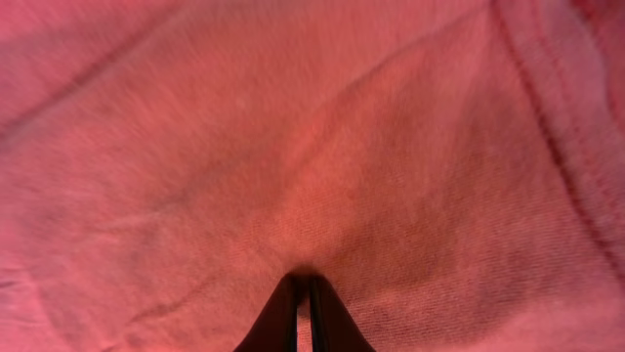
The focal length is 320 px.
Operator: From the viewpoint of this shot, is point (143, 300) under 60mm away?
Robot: no
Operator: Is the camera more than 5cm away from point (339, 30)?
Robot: yes
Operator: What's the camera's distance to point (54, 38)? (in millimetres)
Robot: approx. 78mm
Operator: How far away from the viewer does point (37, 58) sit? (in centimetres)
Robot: approx. 8.0cm
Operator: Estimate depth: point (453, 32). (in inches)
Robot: approx. 2.9in
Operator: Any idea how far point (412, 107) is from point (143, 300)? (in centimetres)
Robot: approx. 10.2cm
